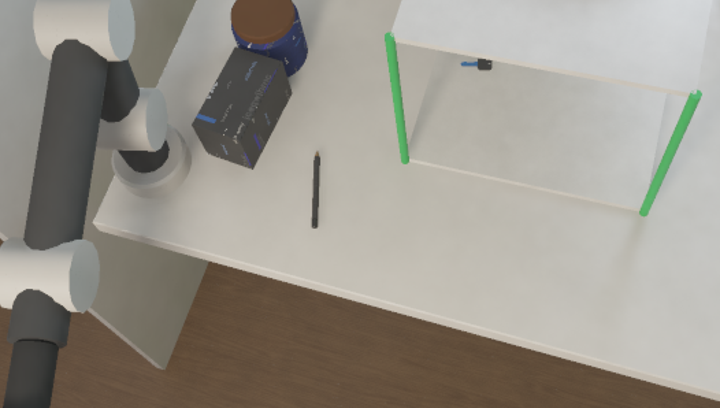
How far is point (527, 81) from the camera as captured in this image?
45.32 inches

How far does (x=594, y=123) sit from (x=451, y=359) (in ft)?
3.16

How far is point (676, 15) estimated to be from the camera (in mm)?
865

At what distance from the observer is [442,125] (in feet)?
3.73

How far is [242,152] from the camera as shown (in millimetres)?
1107

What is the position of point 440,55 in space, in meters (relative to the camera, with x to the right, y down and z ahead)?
(0.105, -0.194, 1.181)

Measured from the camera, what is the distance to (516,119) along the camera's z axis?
1130 millimetres

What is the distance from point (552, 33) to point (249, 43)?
0.41 meters

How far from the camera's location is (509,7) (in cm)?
88.8

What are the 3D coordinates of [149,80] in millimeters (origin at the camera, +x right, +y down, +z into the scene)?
(-379, -223, 1626)

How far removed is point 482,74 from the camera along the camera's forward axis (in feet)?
3.81

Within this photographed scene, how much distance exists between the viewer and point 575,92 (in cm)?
113.8

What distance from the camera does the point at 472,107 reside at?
1.14 metres

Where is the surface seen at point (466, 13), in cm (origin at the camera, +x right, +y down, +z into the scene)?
(10.5, -18.9, 89.1)
